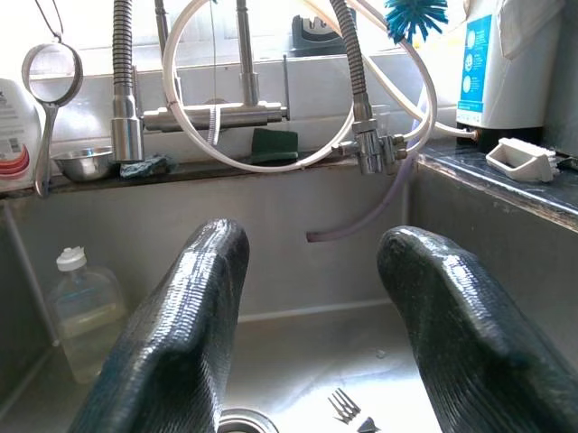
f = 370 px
depth reading for the surface at (494, 64) (cm) = 38.9
depth reading for the surface at (17, 66) (cm) = 44.5
depth reading for the surface at (300, 157) (cm) = 48.0
depth reading for the surface at (56, 123) (cm) = 47.3
depth reading for the surface at (191, 60) (cm) = 47.4
depth reading for the surface at (172, 232) (cm) = 48.2
